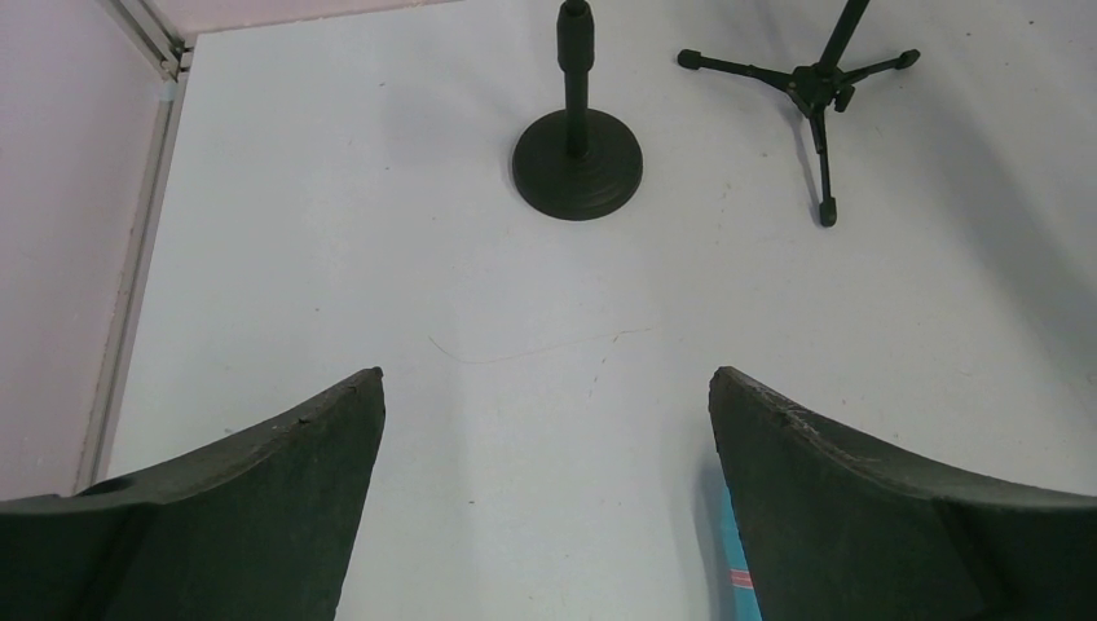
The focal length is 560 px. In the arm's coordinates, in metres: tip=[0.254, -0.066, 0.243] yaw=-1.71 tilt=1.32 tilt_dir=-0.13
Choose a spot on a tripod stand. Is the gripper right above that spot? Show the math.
Tripod stand: at (816, 84)
Going straight down, the gripper lands at: (570, 497)
Gap right in the image ≈ 0.212 m
Gap up in the image ≈ 0.317 m
Image right, in the arm's axes = (cos(yaw), sin(yaw)) = (cos(-1.71), sin(-1.71)) = (-0.139, -0.990)
Image up, in the arm's axes = (-sin(yaw), cos(yaw)) = (0.990, -0.139)
Move = gap right · image right + gap up · image up = 0.212 · (-0.139, -0.990) + 0.317 · (0.990, -0.139) = (0.284, -0.254) m
New position = tip + move = (0.254, -0.066) + (0.284, -0.254) = (0.538, -0.320) m
Length of the move = √(0.284² + (-0.254)²) = 0.381 m
Lined up (within 0.02 m)? 0.381 ≥ 0.02, so no
